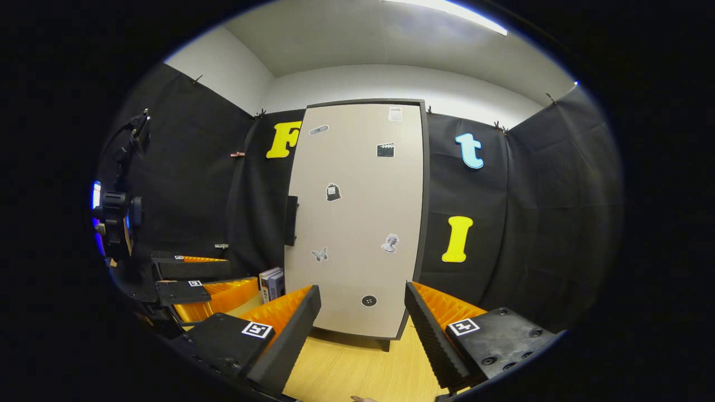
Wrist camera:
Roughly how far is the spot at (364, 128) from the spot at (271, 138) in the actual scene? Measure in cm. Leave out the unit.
90.3
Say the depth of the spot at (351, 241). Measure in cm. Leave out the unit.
41.2
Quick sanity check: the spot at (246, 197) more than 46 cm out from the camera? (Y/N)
Y
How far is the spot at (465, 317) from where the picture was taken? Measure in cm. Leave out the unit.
7.1
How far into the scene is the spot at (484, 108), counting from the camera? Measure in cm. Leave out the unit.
91.6
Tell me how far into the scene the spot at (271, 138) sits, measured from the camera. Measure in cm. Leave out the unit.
103.2
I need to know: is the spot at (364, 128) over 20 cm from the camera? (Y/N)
Y
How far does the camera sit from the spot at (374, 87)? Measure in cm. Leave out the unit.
110.7
